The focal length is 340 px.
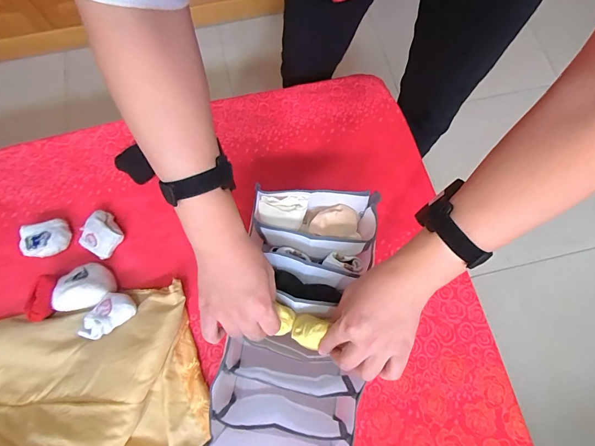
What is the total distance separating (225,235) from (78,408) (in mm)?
337

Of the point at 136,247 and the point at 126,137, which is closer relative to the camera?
the point at 136,247

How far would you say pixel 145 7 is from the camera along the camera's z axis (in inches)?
10.39

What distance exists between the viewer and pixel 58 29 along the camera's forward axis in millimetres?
1327

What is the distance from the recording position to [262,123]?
25.85 inches

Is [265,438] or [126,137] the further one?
[126,137]

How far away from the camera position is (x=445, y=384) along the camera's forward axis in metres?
0.500

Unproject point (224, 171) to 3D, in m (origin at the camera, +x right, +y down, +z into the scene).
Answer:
(-0.079, -0.055, 0.365)

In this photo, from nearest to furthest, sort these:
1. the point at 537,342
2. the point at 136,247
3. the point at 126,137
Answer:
the point at 136,247 < the point at 126,137 < the point at 537,342

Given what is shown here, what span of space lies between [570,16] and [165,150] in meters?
1.268

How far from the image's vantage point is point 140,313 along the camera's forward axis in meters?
0.528

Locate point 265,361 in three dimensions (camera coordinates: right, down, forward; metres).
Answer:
(-0.051, 0.220, 0.537)

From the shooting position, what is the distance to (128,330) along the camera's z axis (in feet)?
1.694

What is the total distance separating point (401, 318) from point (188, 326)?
343 millimetres

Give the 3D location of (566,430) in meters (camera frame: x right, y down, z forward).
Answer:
(0.866, 0.669, 1.063)

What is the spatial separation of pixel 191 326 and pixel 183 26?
427 mm

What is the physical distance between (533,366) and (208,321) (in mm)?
1208

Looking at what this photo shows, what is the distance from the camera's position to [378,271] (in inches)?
15.04

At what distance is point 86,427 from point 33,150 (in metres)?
0.514

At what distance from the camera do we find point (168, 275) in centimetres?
57.7

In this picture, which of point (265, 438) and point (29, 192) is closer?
point (265, 438)

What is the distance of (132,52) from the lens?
0.881 ft

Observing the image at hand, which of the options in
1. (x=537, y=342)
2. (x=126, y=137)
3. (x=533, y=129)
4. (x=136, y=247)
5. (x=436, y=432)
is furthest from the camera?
(x=537, y=342)
